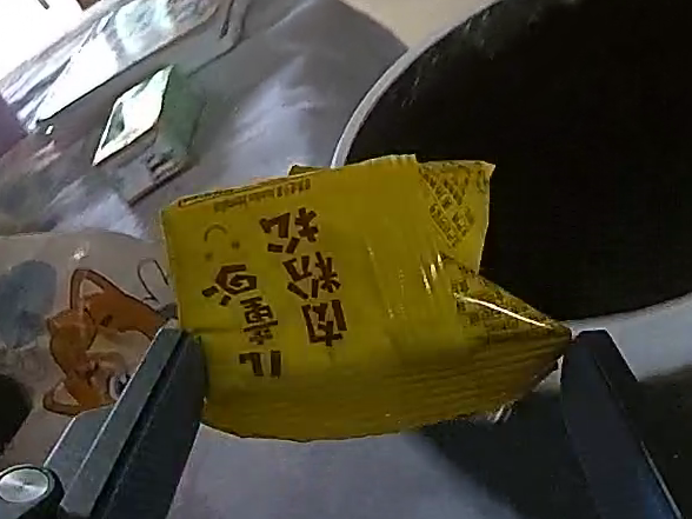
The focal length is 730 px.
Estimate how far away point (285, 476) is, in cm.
19.3
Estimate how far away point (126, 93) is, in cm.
42.3
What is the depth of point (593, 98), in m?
0.311
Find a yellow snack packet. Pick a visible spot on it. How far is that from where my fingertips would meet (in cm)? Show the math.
Where the fingertips would meet: at (382, 354), depth ≈ 12.9 cm
Yellow snack packet: at (339, 305), depth ≈ 12.5 cm
Ahead = object depth - fingertip depth = 12.5 - 12.9 = -0.4 cm
Right of the fingertips ≈ -0.8 cm
Down from the fingertips ≈ -1.0 cm
Straight-line distance = √(ahead² + right² + down²) = √((-0.4)² + (-0.8)² + (-1.0)²) = 1.3 cm
